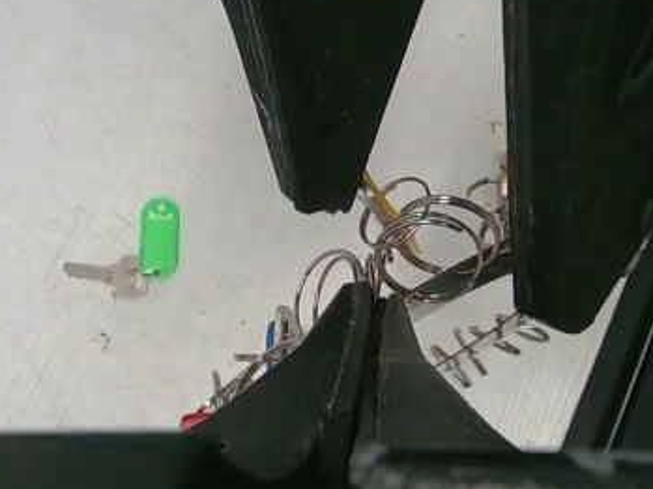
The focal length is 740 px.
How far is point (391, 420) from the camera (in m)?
0.082
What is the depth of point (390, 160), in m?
0.444
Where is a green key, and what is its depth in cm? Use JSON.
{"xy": [161, 212], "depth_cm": 44.0}
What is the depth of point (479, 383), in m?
0.419
